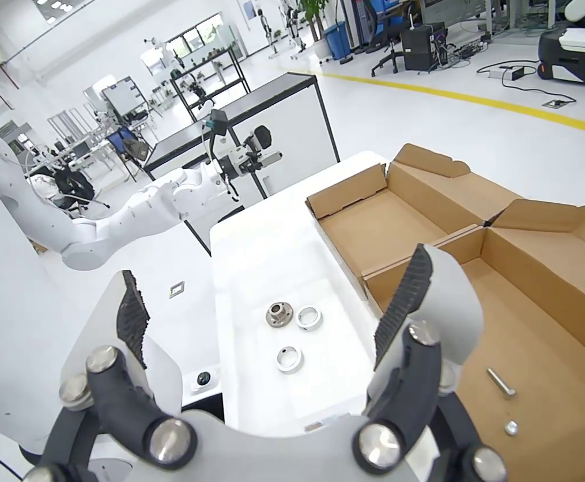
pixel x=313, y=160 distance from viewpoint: 1.21 m.
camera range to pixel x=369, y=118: 2.86 m.
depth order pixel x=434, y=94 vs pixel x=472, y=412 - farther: Pixel x=434, y=94.
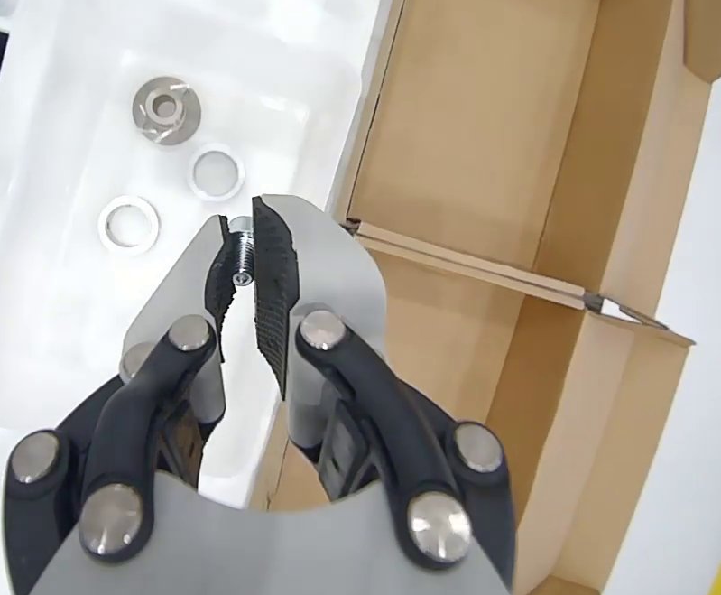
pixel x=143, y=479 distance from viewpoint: 0.06 m.
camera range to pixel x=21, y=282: 0.32 m.
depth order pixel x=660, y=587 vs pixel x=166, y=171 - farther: Pixel x=660, y=587.
